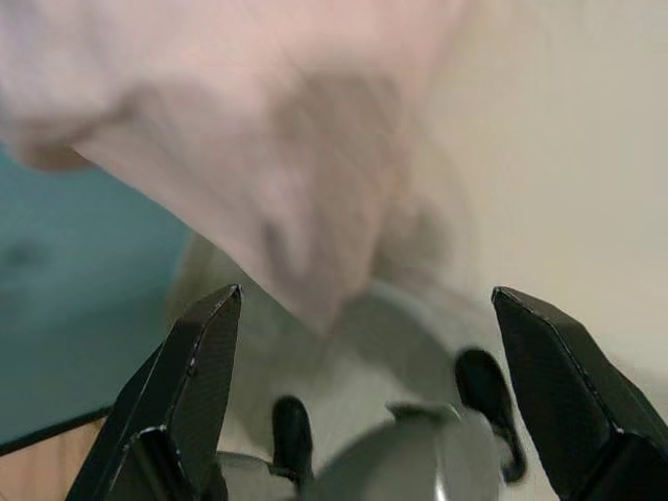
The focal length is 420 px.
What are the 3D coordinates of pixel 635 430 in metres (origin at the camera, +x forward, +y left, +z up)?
(0.064, -0.046, -0.028)

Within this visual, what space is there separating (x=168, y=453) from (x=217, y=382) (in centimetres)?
2.2

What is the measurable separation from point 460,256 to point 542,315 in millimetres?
569

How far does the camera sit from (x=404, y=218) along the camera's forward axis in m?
0.67

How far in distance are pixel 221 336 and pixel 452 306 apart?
1.926 feet

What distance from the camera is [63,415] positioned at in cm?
80.7

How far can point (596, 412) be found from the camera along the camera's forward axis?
7.0 centimetres

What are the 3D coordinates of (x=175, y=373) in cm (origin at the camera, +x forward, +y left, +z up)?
(7.5, 2.9, -2.3)

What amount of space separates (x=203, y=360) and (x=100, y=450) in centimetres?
2.3

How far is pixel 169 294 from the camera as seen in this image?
87.1 centimetres

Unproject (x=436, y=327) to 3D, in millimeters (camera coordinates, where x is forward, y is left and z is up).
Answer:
(648, -157, -124)

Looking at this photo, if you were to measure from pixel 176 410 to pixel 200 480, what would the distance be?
25 mm

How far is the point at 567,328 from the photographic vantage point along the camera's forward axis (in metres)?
0.09

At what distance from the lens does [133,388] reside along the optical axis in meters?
0.07

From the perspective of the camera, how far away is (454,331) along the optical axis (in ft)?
2.09

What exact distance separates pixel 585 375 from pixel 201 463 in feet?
0.24

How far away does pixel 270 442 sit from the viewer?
29.99 inches

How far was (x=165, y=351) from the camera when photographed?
0.08 metres
